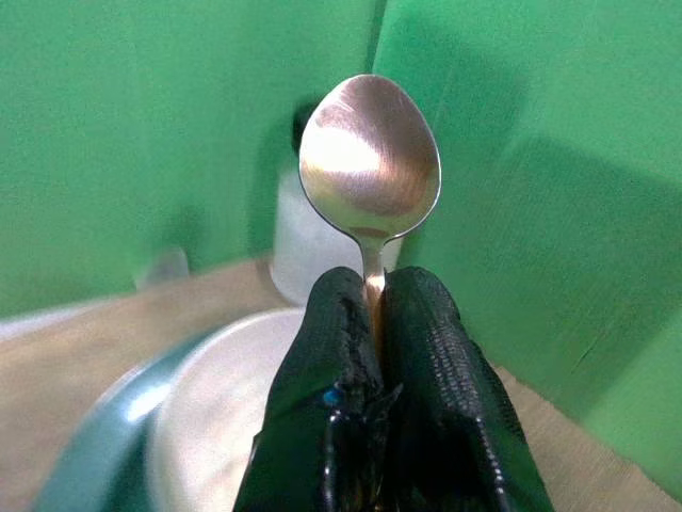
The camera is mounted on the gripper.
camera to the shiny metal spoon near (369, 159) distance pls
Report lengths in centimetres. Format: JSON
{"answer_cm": 12.6}
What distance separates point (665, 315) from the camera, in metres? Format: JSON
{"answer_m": 0.235}
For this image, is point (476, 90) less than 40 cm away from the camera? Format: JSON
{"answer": true}
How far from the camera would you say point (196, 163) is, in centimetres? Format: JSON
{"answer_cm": 32.1}
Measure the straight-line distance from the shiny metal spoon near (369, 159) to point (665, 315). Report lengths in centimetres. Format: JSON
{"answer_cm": 21.0}
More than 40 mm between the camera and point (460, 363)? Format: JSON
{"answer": true}
